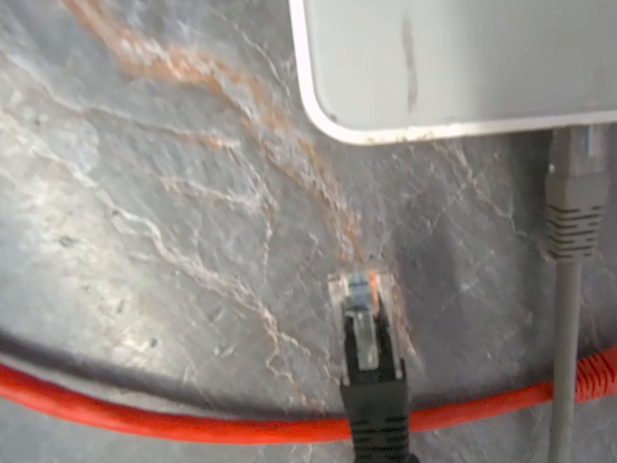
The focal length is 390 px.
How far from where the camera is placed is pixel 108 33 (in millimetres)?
94

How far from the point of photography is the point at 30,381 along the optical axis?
11.0 cm

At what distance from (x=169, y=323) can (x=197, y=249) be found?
0.067 feet

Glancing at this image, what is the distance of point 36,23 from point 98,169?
0.093 feet

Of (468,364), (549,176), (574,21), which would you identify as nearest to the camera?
(574,21)

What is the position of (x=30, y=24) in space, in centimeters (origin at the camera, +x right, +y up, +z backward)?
(-5.5, 3.9, -9.4)

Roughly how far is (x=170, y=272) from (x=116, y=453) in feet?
0.17

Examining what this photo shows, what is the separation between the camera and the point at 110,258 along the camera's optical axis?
105 millimetres

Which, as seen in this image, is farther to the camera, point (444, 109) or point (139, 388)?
point (139, 388)

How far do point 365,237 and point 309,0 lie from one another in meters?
0.05

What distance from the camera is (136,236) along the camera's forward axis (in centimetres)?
10.4

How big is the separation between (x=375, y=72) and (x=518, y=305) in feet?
0.26

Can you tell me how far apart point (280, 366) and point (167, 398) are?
0.102ft

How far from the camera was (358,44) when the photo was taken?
7.4cm

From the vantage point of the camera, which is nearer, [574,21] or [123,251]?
[574,21]

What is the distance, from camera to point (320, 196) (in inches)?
4.02

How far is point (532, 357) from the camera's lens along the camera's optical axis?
0.11 meters

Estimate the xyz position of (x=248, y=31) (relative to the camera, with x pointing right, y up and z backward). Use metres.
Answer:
(-0.012, 0.041, -0.093)

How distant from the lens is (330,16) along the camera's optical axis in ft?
0.24

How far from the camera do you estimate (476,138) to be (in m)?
0.10

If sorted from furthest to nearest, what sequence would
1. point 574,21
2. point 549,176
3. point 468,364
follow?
point 468,364, point 549,176, point 574,21

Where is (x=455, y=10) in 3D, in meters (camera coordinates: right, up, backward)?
(0.028, 0.039, -0.073)

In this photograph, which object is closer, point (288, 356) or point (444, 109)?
point (444, 109)
